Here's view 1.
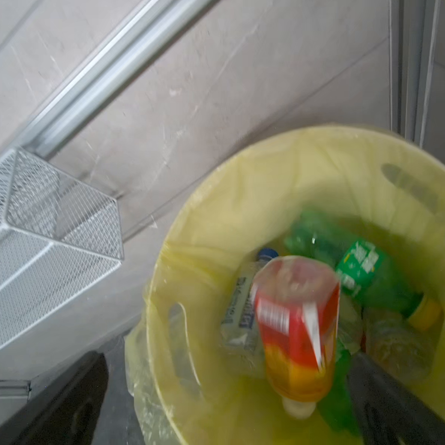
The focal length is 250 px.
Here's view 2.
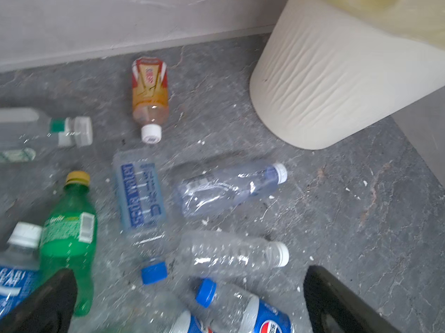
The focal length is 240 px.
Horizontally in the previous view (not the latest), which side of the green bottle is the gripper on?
left
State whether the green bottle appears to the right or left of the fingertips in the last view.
left
